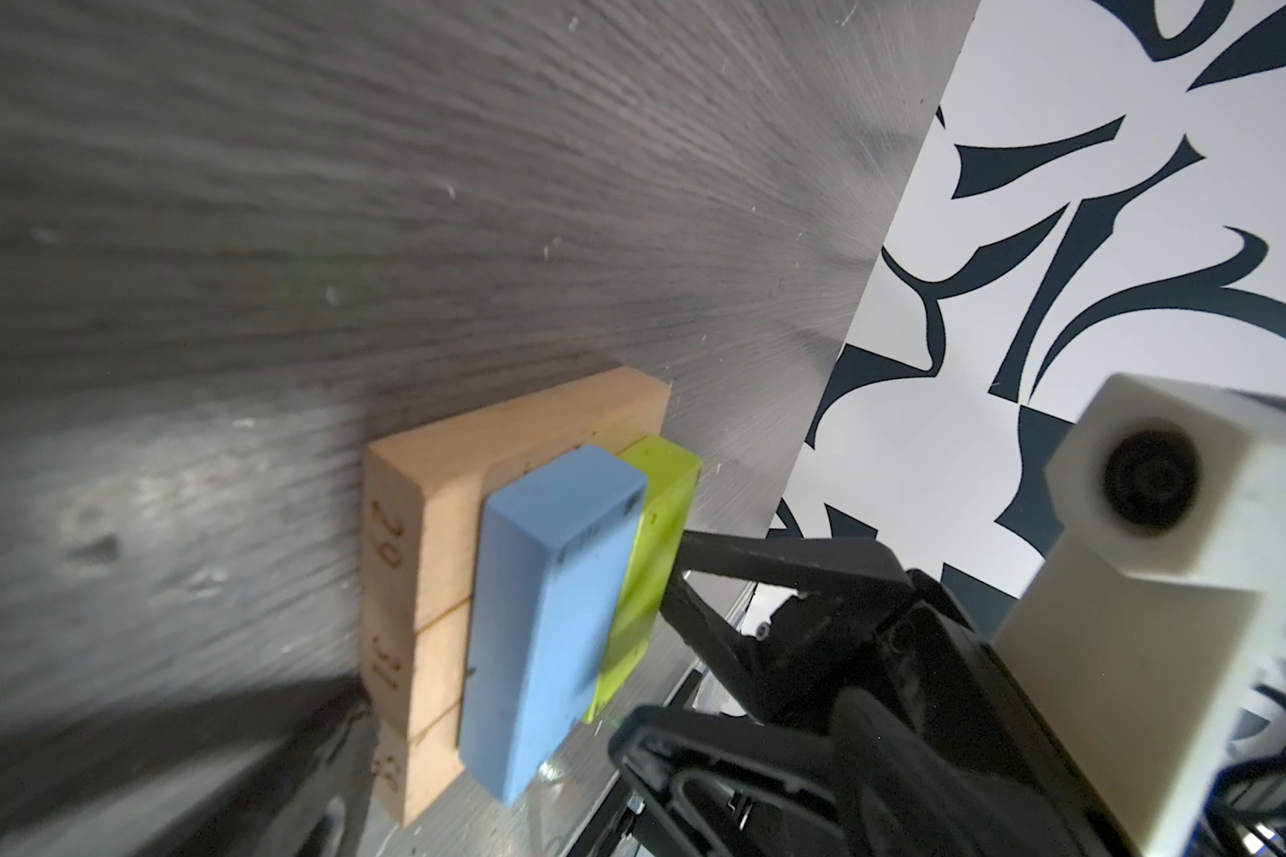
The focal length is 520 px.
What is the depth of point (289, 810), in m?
0.070
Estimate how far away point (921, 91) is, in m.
0.340
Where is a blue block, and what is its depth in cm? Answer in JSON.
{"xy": [559, 523], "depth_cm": 8.1}
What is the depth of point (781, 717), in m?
0.163
